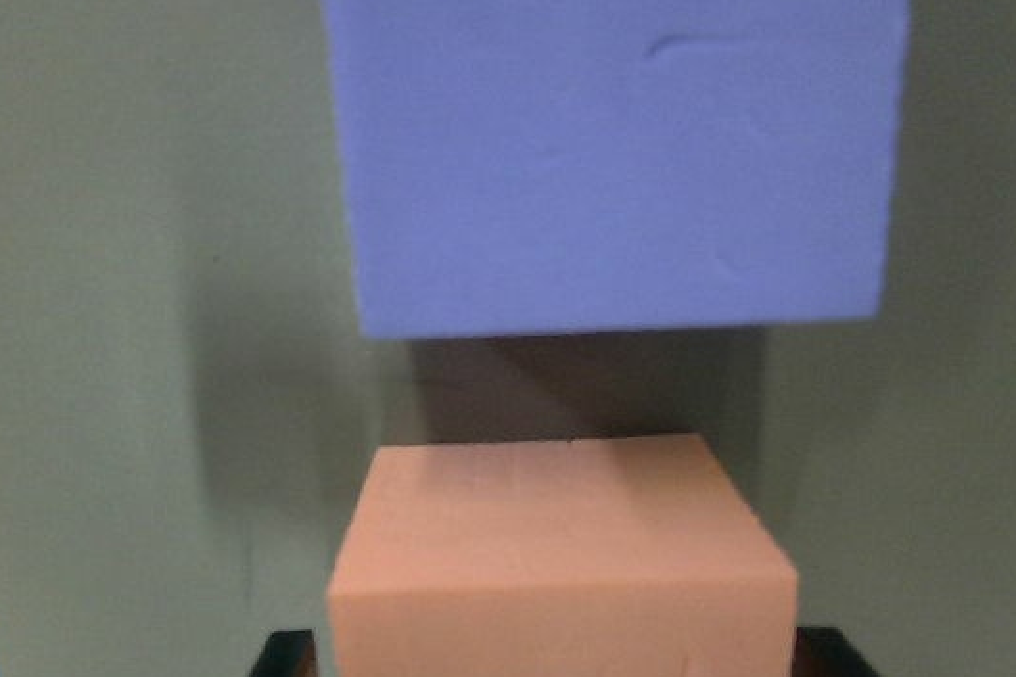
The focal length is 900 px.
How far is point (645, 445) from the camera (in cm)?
16.7
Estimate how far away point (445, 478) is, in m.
0.15
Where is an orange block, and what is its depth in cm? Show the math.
Position in the image: (562, 656)
Edge pixels: (340, 670), (788, 670)
Apparent size = 788 - 340 = 448 px
Actual size ~ 6.0 cm
Depth = focal length * actual size / apparent size = 900 * 6.0 / 448 = 12.1 cm
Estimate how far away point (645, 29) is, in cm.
9.1
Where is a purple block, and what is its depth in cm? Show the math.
Position in the image: (618, 158)
Edge pixels: (342, 161), (894, 161)
Apparent size = 894 - 342 = 552 px
Actual size ~ 5.9 cm
Depth = focal length * actual size / apparent size = 900 * 5.9 / 552 = 9.6 cm
